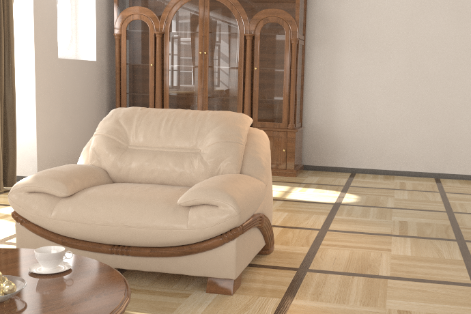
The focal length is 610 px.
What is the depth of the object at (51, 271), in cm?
221.4
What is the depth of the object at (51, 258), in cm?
220.8
